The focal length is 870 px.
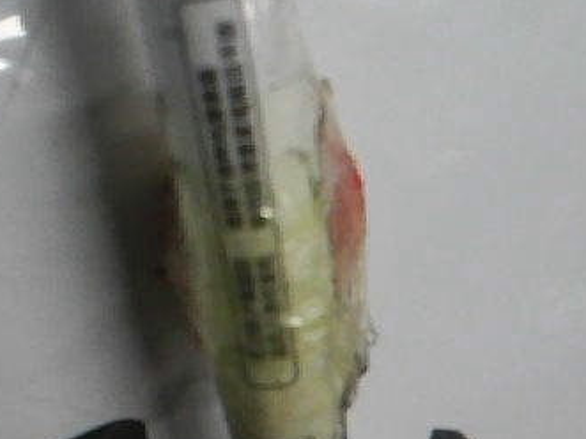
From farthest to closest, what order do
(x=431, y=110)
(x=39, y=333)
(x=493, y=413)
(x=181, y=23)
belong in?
(x=493, y=413) → (x=431, y=110) → (x=39, y=333) → (x=181, y=23)

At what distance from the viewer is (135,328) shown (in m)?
0.109

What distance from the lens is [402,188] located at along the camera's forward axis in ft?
0.415

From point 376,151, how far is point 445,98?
0.013 meters

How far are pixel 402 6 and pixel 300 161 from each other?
0.126ft

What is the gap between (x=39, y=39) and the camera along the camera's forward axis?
87mm

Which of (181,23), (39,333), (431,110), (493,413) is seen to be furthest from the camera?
(493,413)

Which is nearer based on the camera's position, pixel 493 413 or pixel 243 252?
pixel 243 252

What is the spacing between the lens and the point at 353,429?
0.143 metres

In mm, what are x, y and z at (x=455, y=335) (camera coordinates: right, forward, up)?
(28, 149, -20)

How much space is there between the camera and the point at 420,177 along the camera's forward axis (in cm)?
12.8

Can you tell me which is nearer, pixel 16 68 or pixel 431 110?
pixel 16 68

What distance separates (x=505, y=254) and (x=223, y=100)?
8.2cm

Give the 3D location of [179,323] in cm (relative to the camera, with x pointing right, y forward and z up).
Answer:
(-1.5, 11.2, -1.3)

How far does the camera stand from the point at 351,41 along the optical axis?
11.0 cm

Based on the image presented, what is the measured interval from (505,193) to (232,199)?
0.070m

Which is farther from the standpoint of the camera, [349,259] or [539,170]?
[539,170]

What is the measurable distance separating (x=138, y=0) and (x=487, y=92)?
6.4cm

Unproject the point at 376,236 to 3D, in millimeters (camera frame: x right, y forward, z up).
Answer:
(12, 127, -2)

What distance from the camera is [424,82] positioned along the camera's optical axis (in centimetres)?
12.0

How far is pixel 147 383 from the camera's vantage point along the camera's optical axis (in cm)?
11.3

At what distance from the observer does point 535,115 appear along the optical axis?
137mm
